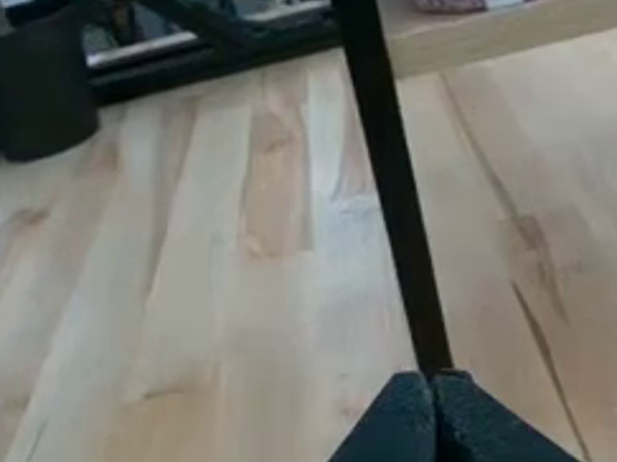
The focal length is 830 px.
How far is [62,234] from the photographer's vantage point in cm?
52.6

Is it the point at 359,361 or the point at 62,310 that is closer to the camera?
the point at 359,361

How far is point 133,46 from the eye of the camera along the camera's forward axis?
77.7cm

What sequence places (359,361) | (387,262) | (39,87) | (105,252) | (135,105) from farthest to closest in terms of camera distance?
(135,105) > (39,87) > (105,252) > (387,262) > (359,361)

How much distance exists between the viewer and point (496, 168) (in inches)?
17.89

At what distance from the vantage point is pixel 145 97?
0.729m

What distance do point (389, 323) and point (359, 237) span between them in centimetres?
8.0

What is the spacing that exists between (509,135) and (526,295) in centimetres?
16.1

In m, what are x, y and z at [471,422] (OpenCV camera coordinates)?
(0.018, 0.021, 0.087)

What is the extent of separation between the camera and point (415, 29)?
0.691 ft

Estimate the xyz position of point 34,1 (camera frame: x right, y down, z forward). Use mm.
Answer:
(-221, -185, 697)

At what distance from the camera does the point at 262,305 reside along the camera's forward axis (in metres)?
0.396

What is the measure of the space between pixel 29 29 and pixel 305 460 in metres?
0.446

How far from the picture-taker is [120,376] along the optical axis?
1.237ft

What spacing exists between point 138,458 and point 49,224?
260mm

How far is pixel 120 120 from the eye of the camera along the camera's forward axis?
2.272ft

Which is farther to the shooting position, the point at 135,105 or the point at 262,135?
the point at 135,105

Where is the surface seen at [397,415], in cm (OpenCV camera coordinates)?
(1.0, 2.0, 9.0)

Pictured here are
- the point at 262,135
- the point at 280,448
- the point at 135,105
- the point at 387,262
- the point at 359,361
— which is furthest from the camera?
the point at 135,105

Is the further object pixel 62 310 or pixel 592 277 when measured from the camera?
pixel 62 310

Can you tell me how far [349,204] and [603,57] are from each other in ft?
0.727

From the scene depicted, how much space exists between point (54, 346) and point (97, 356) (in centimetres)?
3.1

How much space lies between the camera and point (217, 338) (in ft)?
1.256
